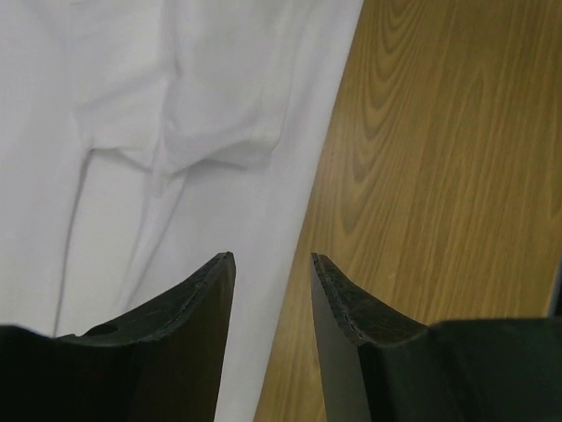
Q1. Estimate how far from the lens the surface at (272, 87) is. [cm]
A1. About 22.8 cm.

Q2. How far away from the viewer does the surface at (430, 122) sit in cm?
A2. About 25.6 cm.

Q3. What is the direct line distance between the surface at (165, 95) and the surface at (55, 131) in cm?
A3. About 6.3 cm.

